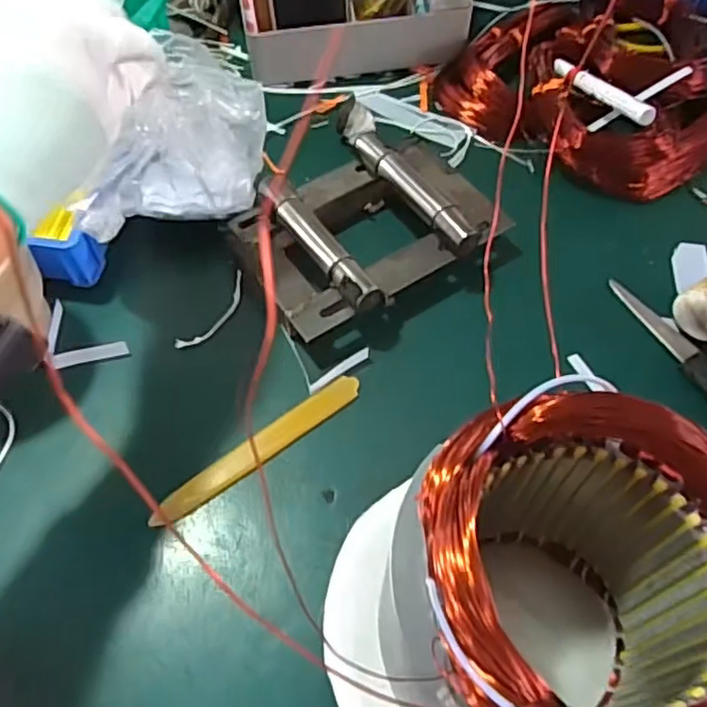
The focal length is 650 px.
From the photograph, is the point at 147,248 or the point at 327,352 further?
the point at 147,248

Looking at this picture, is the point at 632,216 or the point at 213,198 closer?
the point at 213,198

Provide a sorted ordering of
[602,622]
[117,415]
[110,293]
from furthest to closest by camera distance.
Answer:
[110,293]
[117,415]
[602,622]

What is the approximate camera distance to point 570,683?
36.5cm

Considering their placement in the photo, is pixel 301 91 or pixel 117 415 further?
pixel 301 91

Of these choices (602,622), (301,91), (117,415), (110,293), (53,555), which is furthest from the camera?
(301,91)

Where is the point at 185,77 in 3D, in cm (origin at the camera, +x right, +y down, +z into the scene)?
(-10.4, -17.0, 40.2)

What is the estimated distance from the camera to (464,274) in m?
0.53

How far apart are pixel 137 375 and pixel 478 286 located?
273mm

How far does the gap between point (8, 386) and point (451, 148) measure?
425mm

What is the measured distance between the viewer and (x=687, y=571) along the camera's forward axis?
0.939 ft

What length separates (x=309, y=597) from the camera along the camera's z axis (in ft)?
1.31

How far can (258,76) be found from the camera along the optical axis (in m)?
0.66

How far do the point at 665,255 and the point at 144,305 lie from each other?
0.43 meters

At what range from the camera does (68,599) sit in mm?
400

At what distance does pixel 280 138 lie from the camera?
2.037 feet

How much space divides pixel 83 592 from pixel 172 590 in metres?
0.05

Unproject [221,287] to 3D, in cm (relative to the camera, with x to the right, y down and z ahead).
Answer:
(-10.5, -5.2, 52.4)

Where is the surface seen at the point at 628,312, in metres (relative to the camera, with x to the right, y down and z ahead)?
(0.218, -0.033, 0.519)

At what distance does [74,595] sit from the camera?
1.316ft

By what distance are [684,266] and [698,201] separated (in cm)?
9.1

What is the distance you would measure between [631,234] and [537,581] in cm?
32.2

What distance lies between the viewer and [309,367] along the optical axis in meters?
0.48
